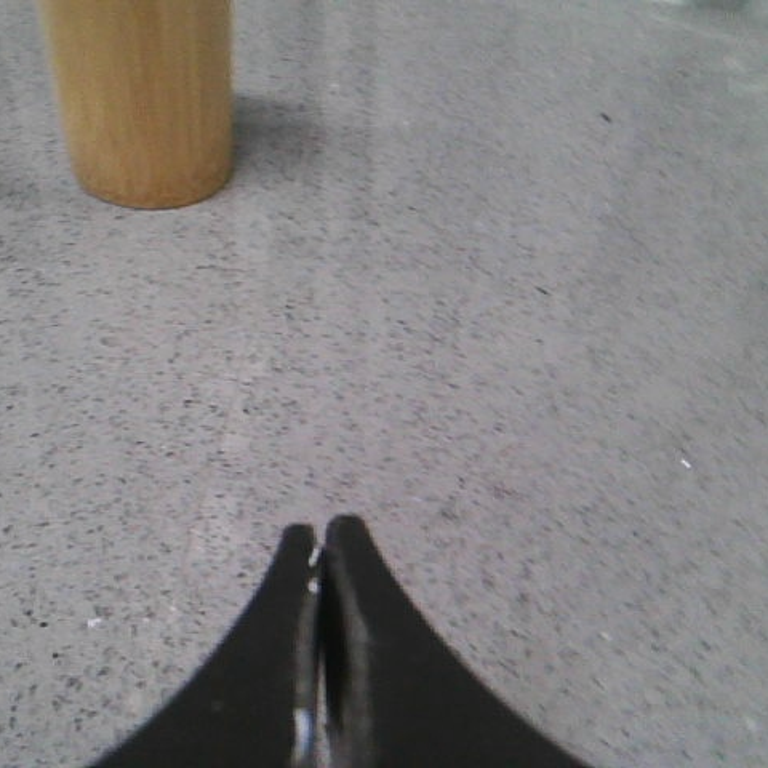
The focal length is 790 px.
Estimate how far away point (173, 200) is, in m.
0.366
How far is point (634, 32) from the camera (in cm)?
55.9
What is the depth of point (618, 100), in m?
0.489
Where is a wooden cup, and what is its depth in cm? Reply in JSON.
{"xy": [140, 64], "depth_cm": 30.3}
